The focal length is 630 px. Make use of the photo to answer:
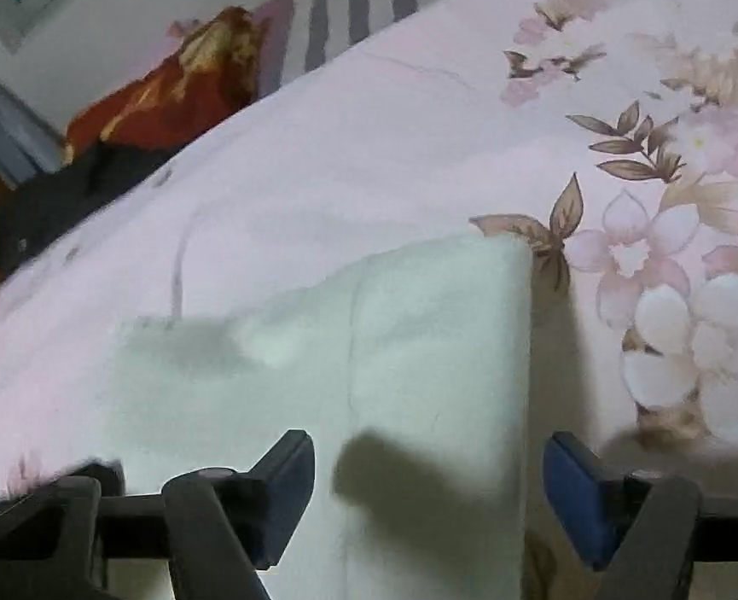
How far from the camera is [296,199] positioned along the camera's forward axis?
33.1 centimetres

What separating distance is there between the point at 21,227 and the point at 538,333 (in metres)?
1.201

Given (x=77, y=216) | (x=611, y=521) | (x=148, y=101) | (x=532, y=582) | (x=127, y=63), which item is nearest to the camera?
(x=611, y=521)

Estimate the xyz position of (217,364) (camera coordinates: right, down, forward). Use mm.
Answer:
(-57, 24, 232)

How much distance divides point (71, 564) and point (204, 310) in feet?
0.848

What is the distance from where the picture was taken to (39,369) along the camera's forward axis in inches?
15.49

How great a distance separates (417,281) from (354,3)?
48.38 inches

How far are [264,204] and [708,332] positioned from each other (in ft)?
0.799

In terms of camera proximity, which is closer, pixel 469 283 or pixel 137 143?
pixel 469 283

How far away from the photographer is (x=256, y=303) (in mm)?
298

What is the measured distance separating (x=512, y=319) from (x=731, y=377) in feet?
0.221

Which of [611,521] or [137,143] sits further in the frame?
[137,143]

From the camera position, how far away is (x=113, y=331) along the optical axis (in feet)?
1.185

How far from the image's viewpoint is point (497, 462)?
0.481 ft

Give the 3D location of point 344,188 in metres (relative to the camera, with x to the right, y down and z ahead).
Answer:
(-0.013, -0.056, 0.315)

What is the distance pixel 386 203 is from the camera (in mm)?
291

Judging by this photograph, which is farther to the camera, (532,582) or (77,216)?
(77,216)

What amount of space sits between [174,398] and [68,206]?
3.381ft

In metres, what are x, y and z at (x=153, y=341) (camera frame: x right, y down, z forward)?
(-0.091, 0.018, 0.257)

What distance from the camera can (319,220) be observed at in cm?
31.0

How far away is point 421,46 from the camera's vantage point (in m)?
0.358

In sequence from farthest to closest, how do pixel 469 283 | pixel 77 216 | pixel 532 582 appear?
pixel 77 216
pixel 469 283
pixel 532 582

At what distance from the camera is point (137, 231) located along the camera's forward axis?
41.9cm
